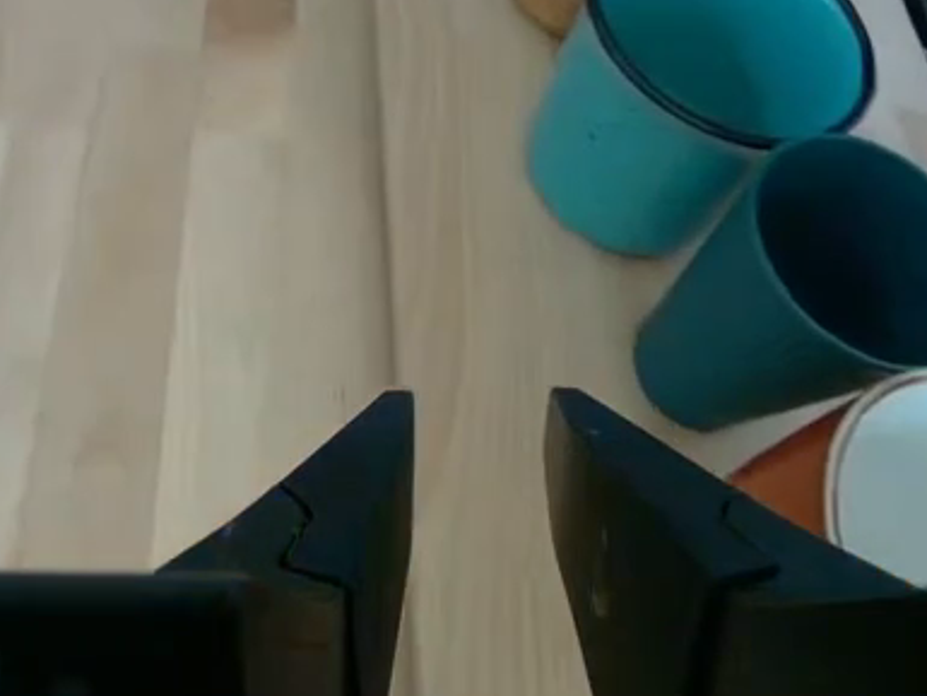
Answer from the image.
Input: Would a 8cm advance of the TCP along its approach vector fall short of the green cup?
Output: yes
Input: Is the green cup on the gripper's right or left side?
Output: right
